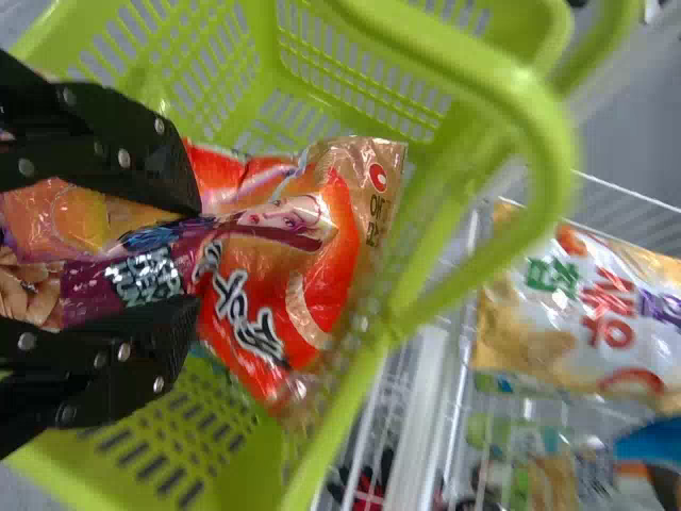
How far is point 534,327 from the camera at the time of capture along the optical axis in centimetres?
38.3

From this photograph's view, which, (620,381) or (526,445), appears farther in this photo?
(526,445)

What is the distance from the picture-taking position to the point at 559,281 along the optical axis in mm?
401

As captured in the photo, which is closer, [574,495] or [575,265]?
[574,495]

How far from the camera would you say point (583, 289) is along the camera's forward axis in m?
0.40

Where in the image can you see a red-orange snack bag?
[320, 256]

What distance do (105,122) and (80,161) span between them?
1.5cm

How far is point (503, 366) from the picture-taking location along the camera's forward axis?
0.39 meters

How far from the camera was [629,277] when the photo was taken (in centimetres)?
40.5

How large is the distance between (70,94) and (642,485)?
40.3 centimetres

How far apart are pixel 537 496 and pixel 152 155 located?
1.367ft

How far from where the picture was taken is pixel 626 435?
34.9 centimetres

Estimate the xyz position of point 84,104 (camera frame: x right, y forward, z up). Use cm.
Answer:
(-7.3, 11.7, 4.2)

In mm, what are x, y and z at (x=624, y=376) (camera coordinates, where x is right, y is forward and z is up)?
(246, 366, -109)

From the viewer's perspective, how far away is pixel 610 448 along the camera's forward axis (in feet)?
1.13

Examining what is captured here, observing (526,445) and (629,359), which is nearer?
(629,359)

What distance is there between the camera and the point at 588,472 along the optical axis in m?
0.34

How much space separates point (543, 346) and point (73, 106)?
0.39 metres
